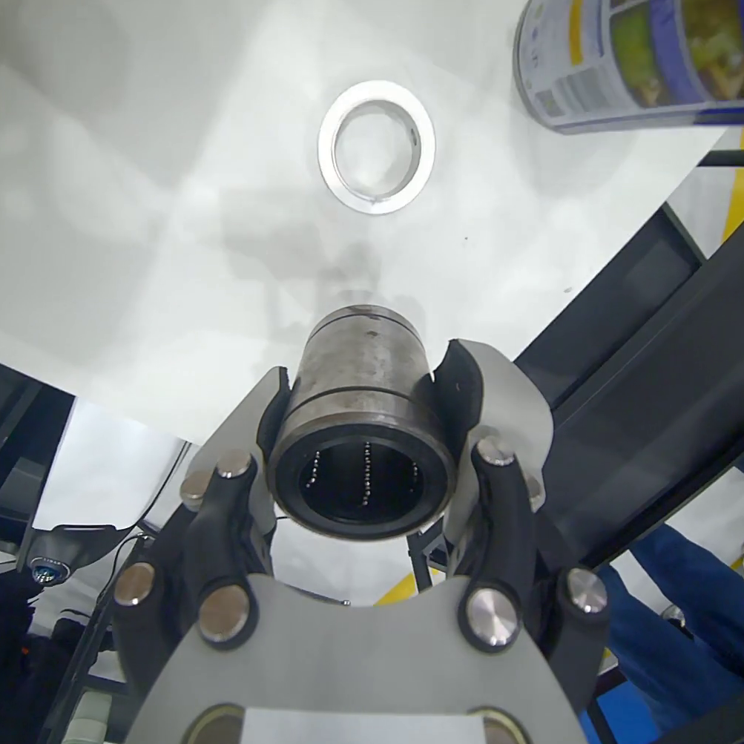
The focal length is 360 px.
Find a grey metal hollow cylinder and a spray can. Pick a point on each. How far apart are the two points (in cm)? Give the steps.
Grey metal hollow cylinder: at (357, 372), depth ≈ 9.9 cm
Spray can: at (594, 59), depth ≈ 9.6 cm
Offset across the image ≈ 11.7 cm
Depth offset = 9.9 − 9.6 = 0.3 cm
Total distance = √(offset across the image² + depth offset²) = √(11.7² + 0.3²) = 11.7 cm
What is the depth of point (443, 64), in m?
0.14
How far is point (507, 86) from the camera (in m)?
0.14
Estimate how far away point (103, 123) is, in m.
0.13
